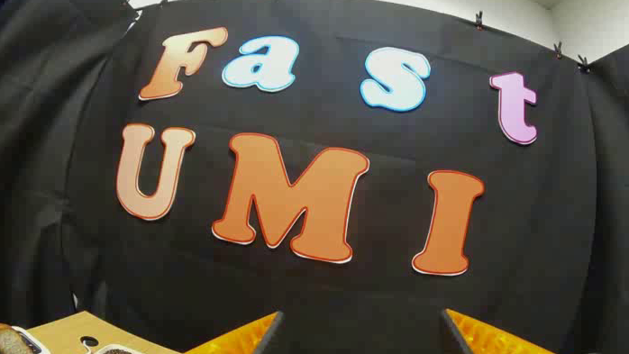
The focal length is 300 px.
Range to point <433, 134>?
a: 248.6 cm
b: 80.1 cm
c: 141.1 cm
b
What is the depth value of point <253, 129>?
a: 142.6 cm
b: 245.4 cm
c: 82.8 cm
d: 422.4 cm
c
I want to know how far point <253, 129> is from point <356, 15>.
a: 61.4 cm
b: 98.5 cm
a
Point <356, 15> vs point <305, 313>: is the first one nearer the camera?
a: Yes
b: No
b
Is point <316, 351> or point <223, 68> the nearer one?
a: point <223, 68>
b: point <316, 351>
b
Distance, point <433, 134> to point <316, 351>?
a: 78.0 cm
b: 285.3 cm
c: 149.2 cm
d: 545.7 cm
a
